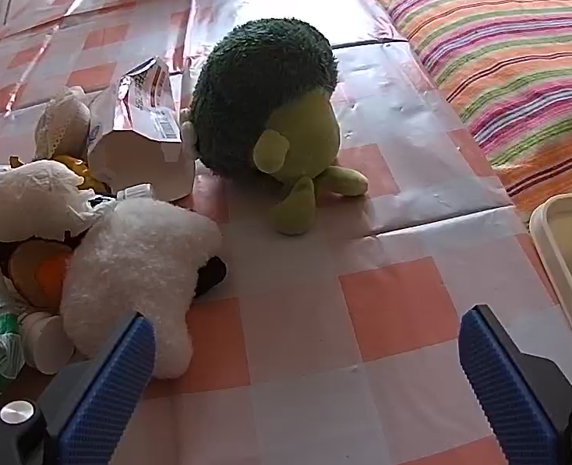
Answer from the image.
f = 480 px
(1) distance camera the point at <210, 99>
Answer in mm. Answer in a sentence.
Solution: The z-distance from the camera to the point at <210, 99> is 277 mm.
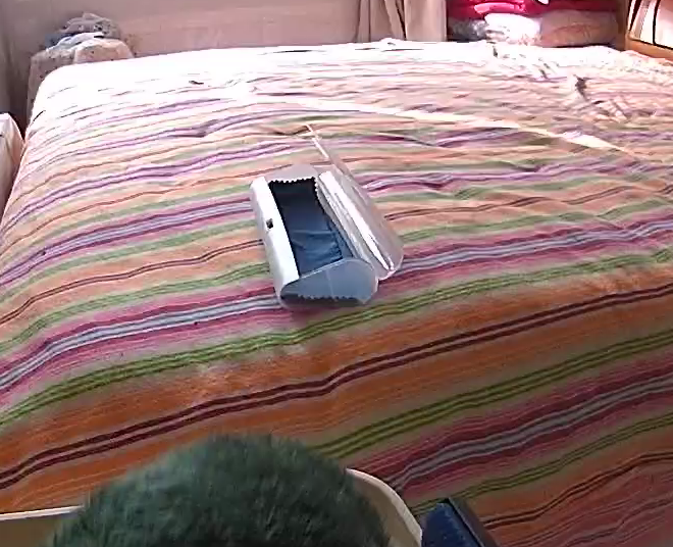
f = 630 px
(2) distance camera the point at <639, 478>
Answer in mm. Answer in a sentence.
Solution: The z-distance from the camera to the point at <639, 478> is 418 mm.
